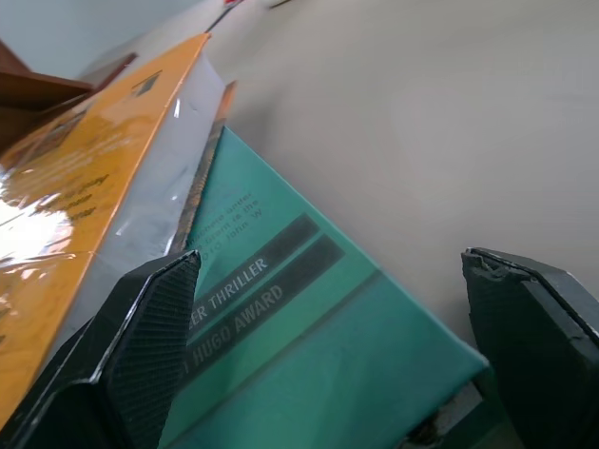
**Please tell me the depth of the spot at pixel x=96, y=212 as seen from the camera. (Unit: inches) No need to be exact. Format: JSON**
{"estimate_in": 5}

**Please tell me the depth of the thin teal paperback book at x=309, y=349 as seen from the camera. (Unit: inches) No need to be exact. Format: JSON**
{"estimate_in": 4}

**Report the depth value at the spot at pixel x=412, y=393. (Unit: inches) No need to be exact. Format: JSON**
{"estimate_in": 3}

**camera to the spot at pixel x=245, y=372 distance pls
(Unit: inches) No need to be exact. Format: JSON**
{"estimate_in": 4}

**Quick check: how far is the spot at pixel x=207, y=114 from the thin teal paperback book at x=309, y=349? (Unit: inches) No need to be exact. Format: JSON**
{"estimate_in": 5}

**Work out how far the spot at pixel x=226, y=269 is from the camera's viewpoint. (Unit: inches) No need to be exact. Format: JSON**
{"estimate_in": 5}

